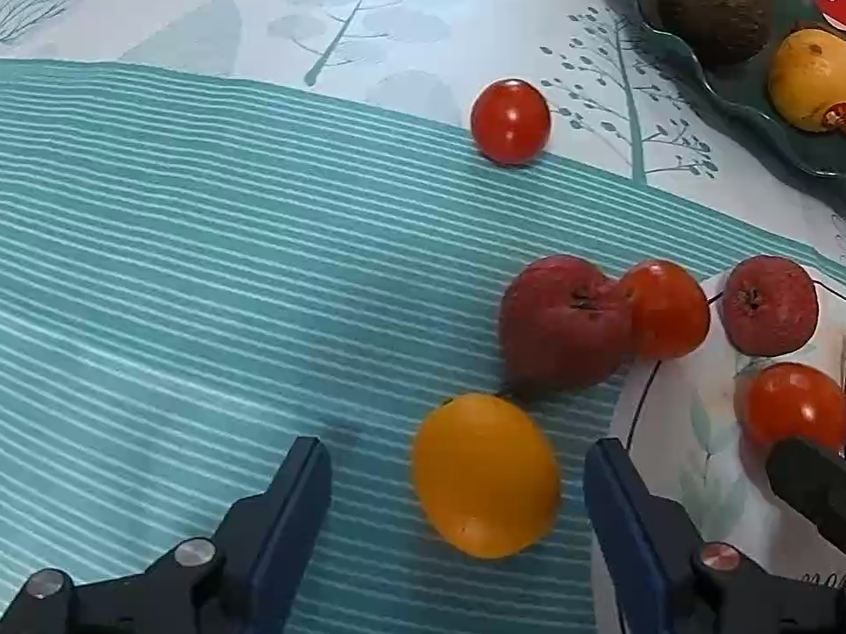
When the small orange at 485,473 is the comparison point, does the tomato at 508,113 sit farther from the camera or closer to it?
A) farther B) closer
A
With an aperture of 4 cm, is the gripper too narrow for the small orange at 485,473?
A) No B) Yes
A
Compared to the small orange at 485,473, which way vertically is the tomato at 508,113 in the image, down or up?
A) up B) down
A
